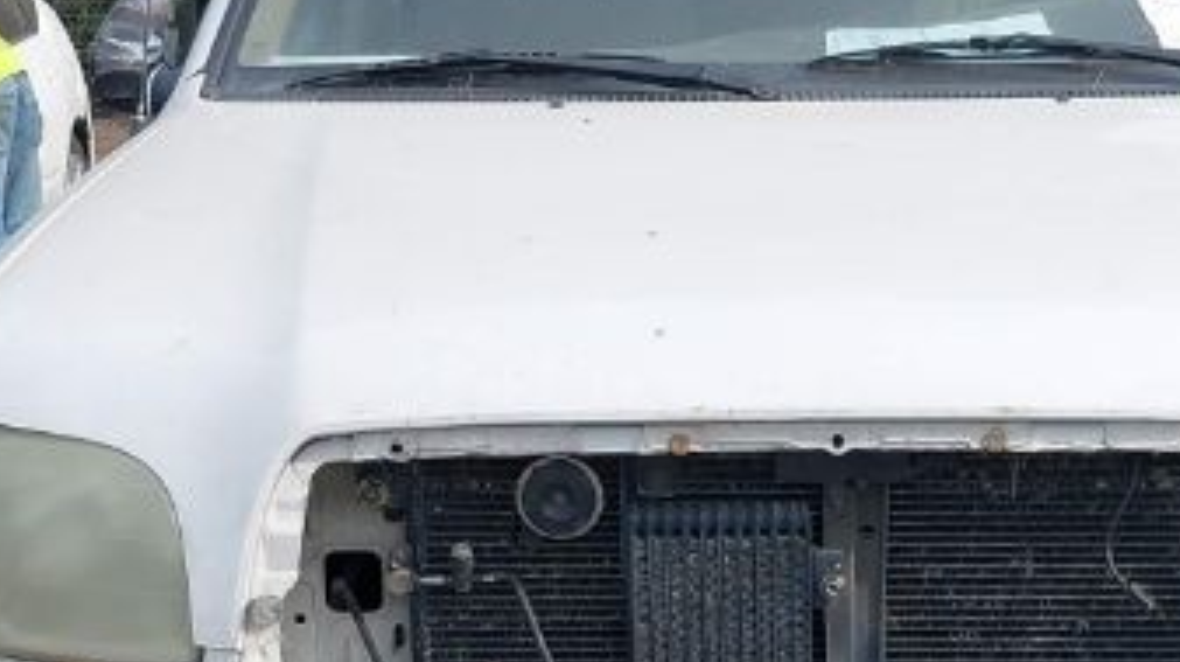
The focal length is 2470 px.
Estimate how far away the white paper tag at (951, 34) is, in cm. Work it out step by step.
Edge pixels: (823, 43), (1047, 19)
Physical size ≈ 32.1 cm
Size in the image = √((1047 - 823)² + (43 - 19)²) = 225 px
Depth = focal length · physical size / size in the image = 2470 · 32.1 / 225 = 352.4 cm
